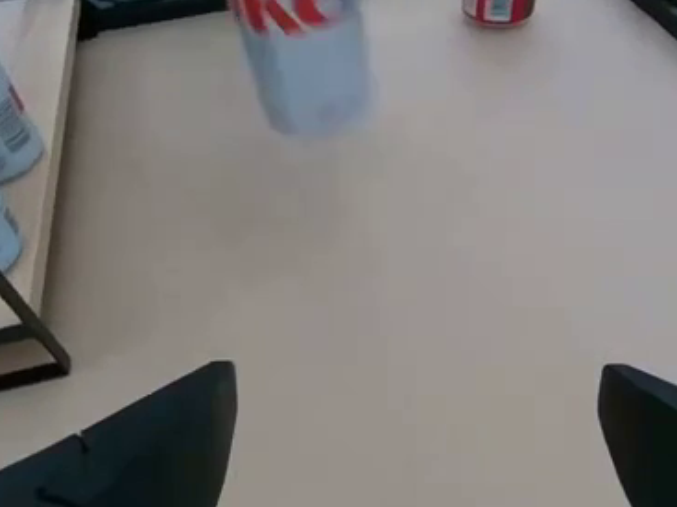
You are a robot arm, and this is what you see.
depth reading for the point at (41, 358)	32 cm
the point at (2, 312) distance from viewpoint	30 cm
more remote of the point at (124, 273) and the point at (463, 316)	the point at (124, 273)
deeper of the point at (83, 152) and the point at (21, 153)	the point at (83, 152)
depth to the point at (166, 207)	41 cm
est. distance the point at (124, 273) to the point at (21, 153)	9 cm
